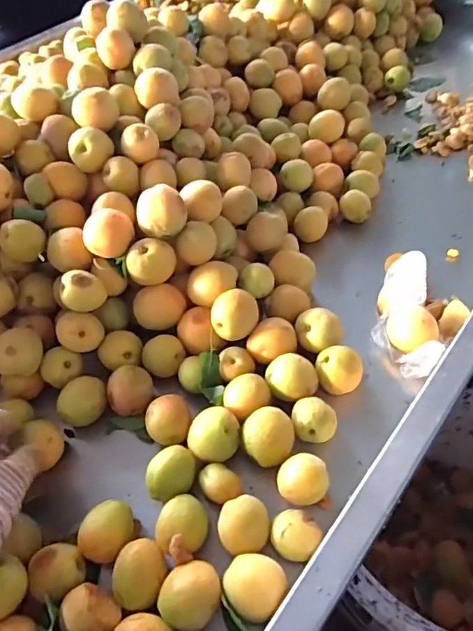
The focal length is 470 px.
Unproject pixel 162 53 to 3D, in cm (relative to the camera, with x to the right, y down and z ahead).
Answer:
(-9.1, -32.0, 57.0)

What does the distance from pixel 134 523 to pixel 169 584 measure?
0.066 meters

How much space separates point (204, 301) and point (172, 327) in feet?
0.148

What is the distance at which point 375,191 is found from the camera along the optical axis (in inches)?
24.63

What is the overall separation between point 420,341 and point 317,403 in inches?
4.80

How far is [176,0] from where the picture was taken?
3.515 ft

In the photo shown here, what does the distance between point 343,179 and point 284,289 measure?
215 mm

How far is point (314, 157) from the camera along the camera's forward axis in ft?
2.167

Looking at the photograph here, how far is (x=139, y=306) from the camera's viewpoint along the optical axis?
0.479 metres

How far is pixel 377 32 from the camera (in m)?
0.850

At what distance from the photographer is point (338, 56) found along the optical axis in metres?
0.777

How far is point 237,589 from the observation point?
0.332 m

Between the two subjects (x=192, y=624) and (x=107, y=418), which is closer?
(x=192, y=624)

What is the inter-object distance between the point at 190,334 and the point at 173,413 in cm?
8.7

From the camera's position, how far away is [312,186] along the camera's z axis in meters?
0.619

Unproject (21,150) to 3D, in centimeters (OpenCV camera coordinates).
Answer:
(-23.4, -18.0, 50.9)

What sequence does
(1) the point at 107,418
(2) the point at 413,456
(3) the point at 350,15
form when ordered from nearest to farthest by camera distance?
(2) the point at 413,456 < (1) the point at 107,418 < (3) the point at 350,15

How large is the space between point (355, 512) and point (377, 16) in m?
0.848

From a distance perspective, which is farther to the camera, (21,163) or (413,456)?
(21,163)

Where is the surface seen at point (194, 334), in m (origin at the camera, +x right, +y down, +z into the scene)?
(-0.042, 0.019, 0.473)

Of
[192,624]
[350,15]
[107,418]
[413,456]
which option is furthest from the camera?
[350,15]

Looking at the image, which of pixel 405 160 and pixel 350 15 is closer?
pixel 405 160

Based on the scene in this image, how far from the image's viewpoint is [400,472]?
35.3 cm
